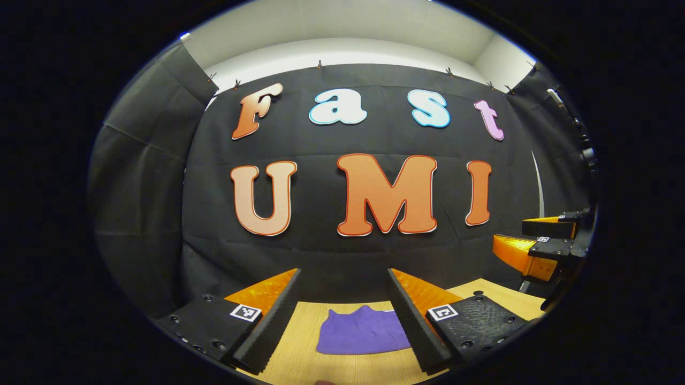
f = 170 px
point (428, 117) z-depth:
606 millimetres.
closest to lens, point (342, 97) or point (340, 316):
Point (340, 316).
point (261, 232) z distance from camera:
616 millimetres.
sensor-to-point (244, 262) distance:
616 millimetres.
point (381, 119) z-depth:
612 millimetres.
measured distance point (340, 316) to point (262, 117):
1040 millimetres.
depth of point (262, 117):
645 millimetres.
